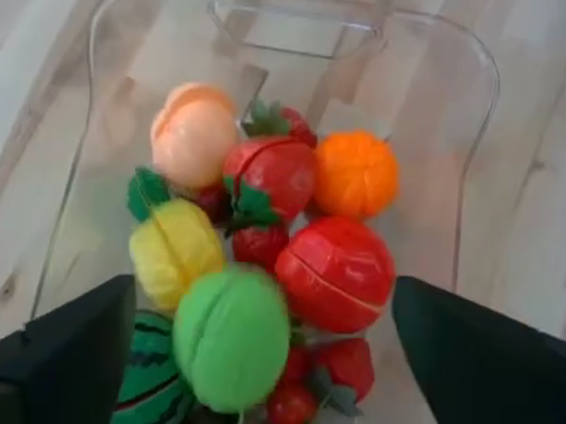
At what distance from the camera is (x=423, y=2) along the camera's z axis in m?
0.320

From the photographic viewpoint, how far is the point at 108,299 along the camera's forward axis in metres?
0.085

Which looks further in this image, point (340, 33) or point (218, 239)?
point (340, 33)

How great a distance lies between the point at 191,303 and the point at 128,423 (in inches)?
2.40

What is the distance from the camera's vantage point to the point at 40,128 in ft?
0.885

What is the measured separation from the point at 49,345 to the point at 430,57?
0.306m

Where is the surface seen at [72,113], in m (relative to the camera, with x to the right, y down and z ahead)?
(-0.138, -0.065, 0.275)

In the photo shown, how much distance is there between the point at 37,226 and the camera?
0.838 ft

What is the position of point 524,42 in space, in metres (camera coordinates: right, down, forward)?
(0.161, -0.114, 0.320)

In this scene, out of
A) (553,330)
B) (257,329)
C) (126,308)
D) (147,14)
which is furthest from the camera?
(147,14)

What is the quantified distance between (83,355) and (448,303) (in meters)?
0.070

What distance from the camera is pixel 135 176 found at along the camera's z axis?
0.243m

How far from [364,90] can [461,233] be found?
0.109 metres

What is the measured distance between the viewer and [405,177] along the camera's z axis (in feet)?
0.945

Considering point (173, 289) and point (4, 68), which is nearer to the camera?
point (173, 289)

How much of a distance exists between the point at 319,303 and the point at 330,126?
12.7 centimetres

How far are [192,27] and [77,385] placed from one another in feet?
0.911

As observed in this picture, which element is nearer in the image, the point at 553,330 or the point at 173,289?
the point at 173,289

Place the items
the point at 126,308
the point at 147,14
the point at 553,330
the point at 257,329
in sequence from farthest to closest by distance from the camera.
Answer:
the point at 147,14 → the point at 553,330 → the point at 257,329 → the point at 126,308

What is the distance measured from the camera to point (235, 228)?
235 millimetres

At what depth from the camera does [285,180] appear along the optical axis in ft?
0.733

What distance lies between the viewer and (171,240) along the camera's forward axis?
217 millimetres

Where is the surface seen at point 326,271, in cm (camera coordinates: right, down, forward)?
(2.0, 2.8, 21.1)
